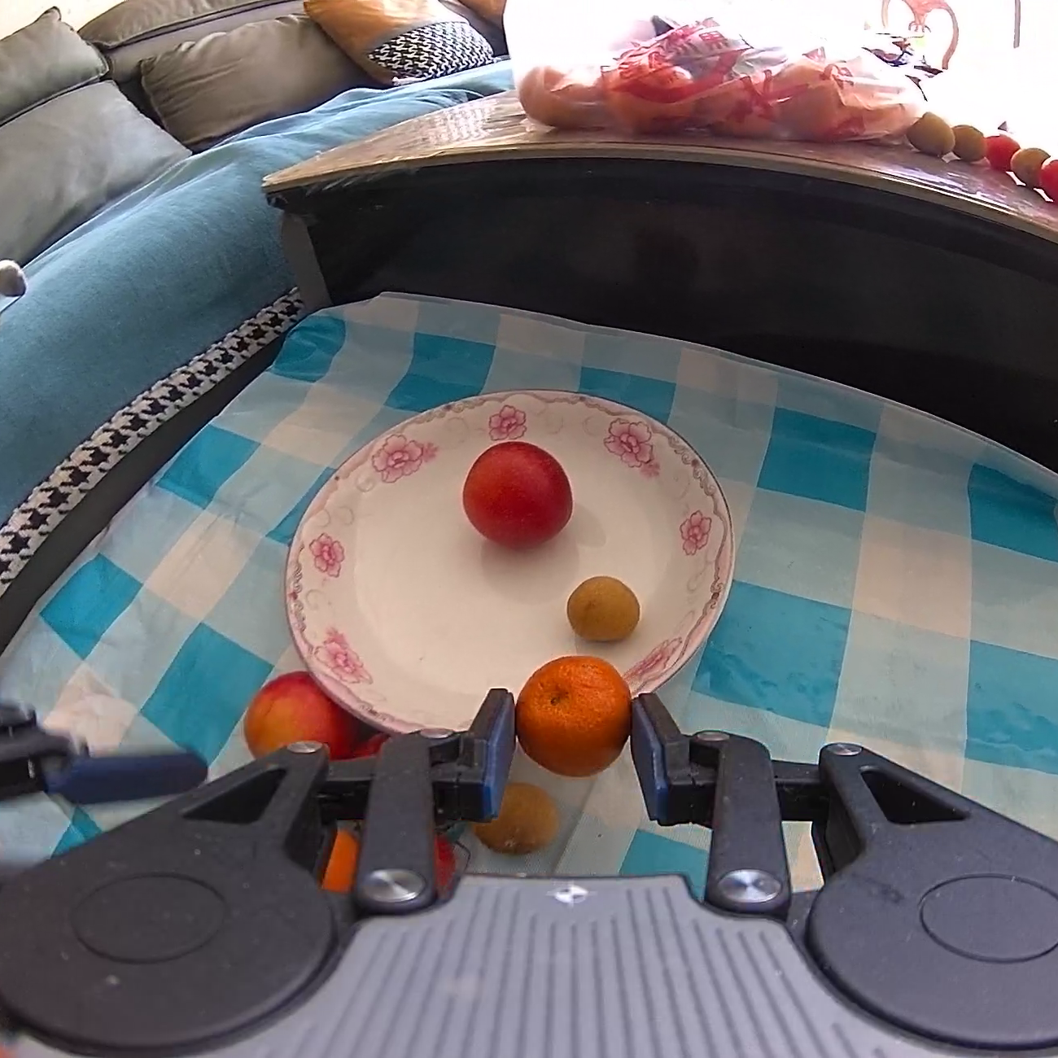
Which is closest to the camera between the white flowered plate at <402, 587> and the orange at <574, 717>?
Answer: The orange, I think.
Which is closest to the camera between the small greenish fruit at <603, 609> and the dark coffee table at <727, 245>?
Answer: The small greenish fruit, I think.
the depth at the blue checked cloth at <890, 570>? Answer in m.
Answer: Looks like 0.247 m.
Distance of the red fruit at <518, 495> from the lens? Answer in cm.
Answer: Approximately 24.7 cm.
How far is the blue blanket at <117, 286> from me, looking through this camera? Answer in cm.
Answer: Depth: 27.2 cm.
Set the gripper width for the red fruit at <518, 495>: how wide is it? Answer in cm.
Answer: It's about 4.6 cm across.
